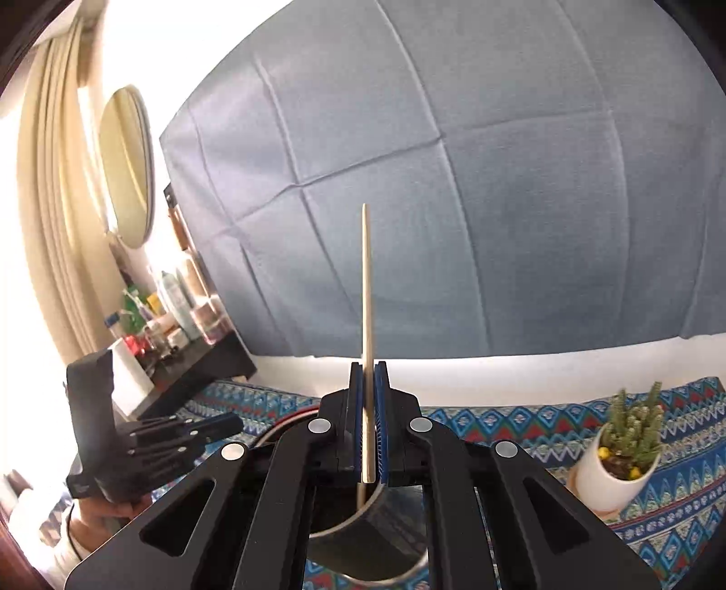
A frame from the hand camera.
Determine whether the dark shelf near (200, 363) is located at a distance greater than 20 cm from the camera. True or false?
true
I want to know how far the black cylindrical holder near (363, 540) is from the spot at (321, 377).
48.2 cm
Could you estimate how far the black cylindrical holder near (363, 540) is from the camera?
10.6 cm
checking depth order, the spot at (194, 295) or the spot at (455, 85) nearer the camera?
the spot at (455, 85)
Does the camera see the spot at (455, 114) at a greater distance than the spot at (525, 319)? True or false?
false
